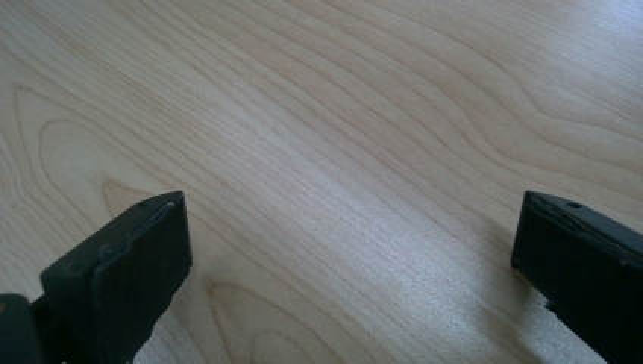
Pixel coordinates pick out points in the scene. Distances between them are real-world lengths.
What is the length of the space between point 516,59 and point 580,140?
0.040 meters

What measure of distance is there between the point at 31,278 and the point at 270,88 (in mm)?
103

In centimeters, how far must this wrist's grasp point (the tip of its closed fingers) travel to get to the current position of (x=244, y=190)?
3.5

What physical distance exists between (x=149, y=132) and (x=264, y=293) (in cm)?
7.7

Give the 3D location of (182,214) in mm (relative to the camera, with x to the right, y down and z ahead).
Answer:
(-34, 8, 82)

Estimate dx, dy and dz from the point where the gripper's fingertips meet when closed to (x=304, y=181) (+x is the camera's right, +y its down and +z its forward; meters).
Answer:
(-0.015, -0.007, 0.001)

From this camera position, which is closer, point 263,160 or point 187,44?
point 263,160

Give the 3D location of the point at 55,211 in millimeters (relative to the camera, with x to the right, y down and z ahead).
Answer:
(-93, 10, 114)

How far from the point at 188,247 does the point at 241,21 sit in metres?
0.110

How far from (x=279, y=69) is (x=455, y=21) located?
0.079m

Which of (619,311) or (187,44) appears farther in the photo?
(187,44)

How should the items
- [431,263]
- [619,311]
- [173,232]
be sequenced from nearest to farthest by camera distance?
[619,311]
[173,232]
[431,263]

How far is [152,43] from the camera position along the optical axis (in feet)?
0.485

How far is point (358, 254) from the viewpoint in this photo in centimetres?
10.2

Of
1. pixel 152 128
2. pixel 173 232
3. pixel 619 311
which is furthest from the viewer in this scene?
pixel 152 128

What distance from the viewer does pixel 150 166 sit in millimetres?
120

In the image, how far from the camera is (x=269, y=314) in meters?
0.096

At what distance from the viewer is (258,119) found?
0.414 feet

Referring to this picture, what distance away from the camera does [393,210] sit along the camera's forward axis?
0.107 meters

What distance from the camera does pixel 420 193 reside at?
109mm

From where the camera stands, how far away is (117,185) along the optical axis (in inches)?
4.61

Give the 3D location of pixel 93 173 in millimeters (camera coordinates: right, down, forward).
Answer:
(-83, -3, 120)

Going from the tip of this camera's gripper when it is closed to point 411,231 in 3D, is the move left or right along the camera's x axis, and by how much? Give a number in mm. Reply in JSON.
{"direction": "right", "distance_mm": 20}

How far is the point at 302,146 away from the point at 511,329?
85 mm

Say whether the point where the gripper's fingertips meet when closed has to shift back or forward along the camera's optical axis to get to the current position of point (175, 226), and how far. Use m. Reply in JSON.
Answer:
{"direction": "back", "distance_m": 0.034}

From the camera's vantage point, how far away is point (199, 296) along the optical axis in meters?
0.099

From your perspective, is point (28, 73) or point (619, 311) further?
point (28, 73)
